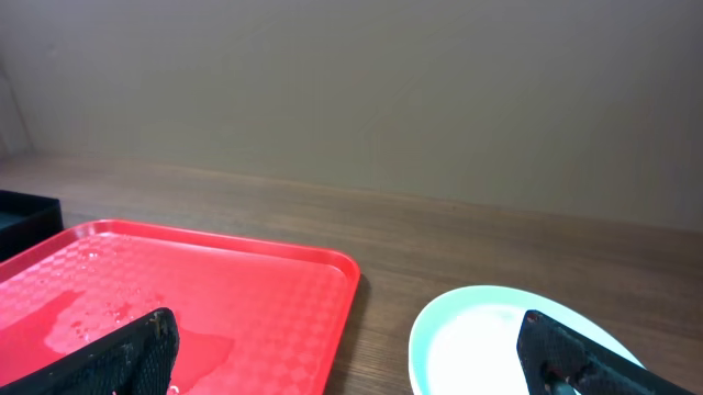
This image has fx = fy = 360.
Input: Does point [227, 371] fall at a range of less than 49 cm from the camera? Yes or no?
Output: Yes
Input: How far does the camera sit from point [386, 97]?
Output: 57.4 cm
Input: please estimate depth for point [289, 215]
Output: 55.3 cm
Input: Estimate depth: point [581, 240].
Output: 49.7 cm
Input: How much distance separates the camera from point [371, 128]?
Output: 60.1 cm
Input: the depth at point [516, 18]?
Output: 48.1 cm
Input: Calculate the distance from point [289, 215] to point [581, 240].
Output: 42.4 cm
